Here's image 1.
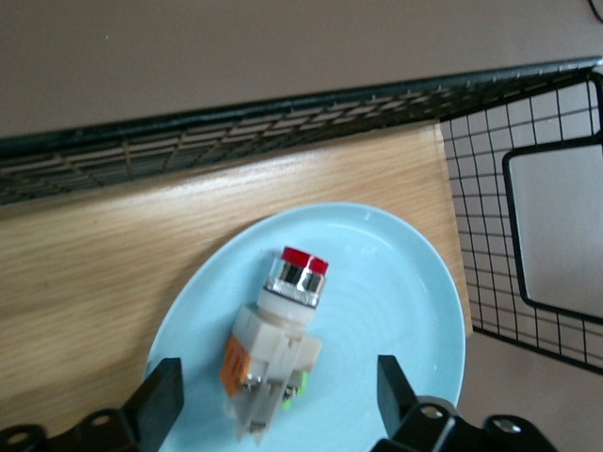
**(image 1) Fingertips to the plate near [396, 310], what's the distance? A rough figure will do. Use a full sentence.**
The distance separating the plate near [396, 310] from the fingertips is 85 mm.

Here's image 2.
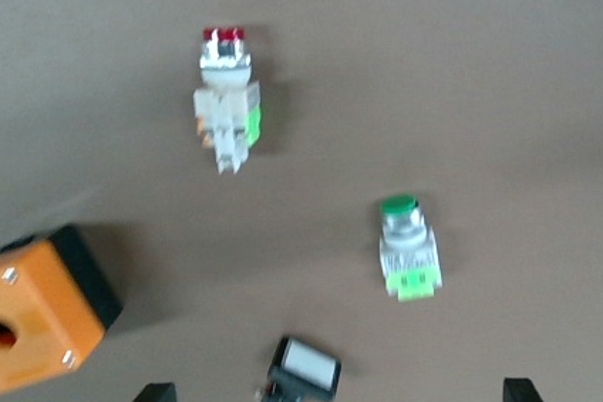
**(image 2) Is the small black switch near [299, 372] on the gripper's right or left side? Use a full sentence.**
Compared with the jaws, the small black switch near [299, 372] is off to the left.

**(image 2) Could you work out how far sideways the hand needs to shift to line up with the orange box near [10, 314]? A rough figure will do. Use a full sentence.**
The side-to-side move that centers the gripper on the orange box near [10, 314] is 211 mm to the left.

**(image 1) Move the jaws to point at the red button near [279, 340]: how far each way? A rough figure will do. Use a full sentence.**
To aim the arm at the red button near [279, 340], jog it 0 mm to the left and 16 mm up.

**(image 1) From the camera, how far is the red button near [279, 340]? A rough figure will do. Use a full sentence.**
From the lens, the red button near [279, 340] is about 155 mm away.

